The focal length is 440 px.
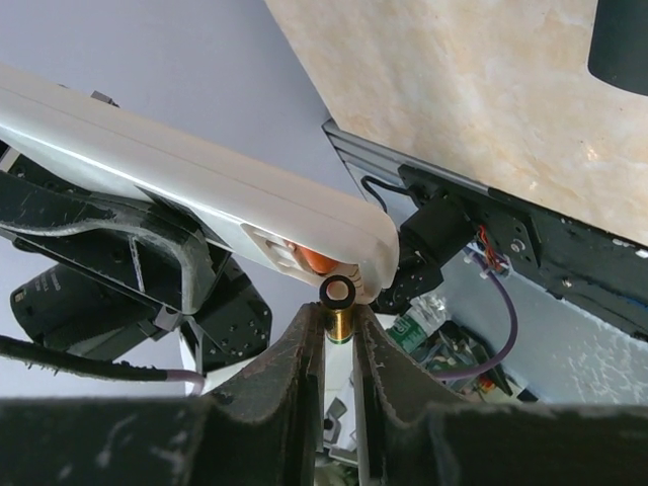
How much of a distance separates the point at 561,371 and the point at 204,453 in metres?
0.623

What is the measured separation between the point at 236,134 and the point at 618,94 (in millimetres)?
516

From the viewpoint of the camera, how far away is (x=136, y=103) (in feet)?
1.887

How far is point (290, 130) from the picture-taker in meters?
0.677

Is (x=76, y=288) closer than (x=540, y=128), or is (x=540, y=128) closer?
(x=76, y=288)

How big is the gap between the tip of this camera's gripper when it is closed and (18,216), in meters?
0.132

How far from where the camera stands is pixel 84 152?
0.113m

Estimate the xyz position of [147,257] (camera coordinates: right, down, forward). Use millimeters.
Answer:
(-72, 6, 183)

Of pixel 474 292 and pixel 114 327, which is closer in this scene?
pixel 114 327

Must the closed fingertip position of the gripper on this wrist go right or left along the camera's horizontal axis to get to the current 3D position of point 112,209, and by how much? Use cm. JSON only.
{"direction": "left", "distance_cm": 7.2}

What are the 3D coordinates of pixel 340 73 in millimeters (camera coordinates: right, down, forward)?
(19, -192, 495)

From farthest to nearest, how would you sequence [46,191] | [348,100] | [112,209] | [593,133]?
[348,100], [593,133], [46,191], [112,209]

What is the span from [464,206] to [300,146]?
0.330m

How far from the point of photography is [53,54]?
1.707 feet

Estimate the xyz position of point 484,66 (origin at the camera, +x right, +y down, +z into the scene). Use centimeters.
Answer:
(10.8, -11.9, 28.8)

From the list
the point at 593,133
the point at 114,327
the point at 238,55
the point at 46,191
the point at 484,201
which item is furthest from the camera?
the point at 238,55

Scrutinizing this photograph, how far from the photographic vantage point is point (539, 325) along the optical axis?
1.658ft

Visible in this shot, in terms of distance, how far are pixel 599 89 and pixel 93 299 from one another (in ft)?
1.013

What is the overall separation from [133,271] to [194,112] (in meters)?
0.468

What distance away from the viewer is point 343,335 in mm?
137

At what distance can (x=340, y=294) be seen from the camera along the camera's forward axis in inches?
5.01

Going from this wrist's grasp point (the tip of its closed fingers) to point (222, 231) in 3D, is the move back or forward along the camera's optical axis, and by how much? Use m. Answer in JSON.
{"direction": "back", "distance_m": 0.027}

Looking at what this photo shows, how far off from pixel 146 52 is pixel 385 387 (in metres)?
0.596

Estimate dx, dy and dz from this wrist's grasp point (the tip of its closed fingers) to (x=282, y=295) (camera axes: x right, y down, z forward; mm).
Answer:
(-77, 71, 631)

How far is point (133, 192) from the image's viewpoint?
0.417ft

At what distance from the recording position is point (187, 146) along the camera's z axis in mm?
108

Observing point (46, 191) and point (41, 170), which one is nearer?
point (46, 191)
